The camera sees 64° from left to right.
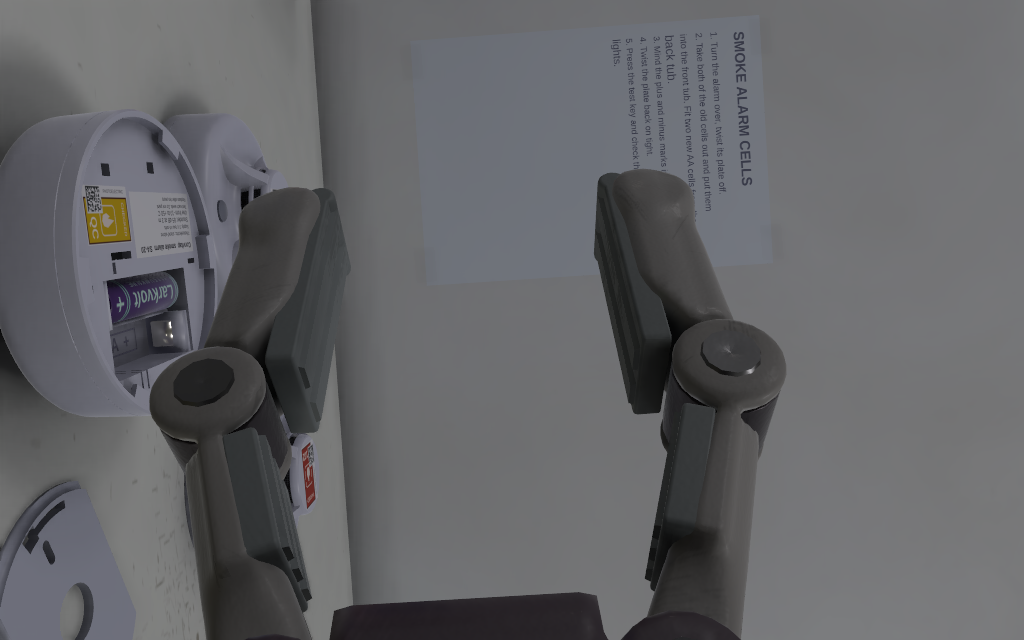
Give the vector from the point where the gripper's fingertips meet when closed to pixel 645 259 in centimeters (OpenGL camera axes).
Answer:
(2.3, -0.1, 1.3)

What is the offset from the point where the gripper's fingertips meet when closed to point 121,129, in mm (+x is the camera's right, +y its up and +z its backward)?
(-121, 53, -149)

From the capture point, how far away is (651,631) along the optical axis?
0.236 ft

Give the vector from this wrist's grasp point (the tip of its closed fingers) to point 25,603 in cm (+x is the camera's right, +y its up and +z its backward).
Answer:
(-15.0, -9.9, -14.5)

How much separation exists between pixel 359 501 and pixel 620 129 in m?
0.393

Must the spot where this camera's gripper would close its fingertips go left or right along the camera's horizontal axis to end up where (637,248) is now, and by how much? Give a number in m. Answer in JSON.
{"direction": "right", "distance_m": 0.023}

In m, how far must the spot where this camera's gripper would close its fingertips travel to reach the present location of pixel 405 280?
0.602

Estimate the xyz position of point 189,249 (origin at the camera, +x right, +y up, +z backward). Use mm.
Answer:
(-123, 27, -316)

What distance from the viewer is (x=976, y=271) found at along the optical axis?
0.701 meters

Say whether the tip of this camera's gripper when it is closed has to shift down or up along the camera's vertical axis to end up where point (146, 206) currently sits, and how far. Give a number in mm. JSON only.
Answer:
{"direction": "up", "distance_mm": 30}

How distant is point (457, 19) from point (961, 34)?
425 millimetres

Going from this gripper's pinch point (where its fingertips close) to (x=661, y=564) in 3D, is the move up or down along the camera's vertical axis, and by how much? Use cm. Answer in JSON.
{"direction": "down", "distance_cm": 3.4}

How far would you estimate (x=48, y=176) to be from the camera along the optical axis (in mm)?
235

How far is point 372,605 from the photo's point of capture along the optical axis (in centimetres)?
6.6

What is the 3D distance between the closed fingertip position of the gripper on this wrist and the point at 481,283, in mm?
594

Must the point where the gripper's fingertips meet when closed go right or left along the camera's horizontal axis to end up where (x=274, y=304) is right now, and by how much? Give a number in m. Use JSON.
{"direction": "left", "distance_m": 0.023}

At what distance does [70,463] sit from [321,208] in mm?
237

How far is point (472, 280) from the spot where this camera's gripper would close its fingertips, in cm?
59.5

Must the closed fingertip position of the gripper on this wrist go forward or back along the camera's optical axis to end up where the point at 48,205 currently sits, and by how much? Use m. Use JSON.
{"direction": "forward", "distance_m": 0.112}

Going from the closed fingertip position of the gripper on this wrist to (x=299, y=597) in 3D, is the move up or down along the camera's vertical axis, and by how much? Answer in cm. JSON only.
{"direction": "down", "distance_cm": 3.8}
